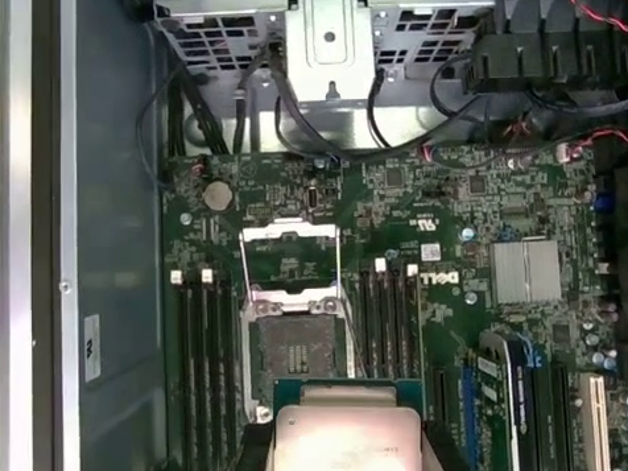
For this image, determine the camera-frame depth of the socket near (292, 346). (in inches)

14 inches

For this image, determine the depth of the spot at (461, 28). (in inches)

13 inches

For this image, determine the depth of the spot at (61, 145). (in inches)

9 inches

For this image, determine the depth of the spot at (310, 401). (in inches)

6 inches

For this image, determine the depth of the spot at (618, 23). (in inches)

11 inches

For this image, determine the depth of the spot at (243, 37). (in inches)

13 inches

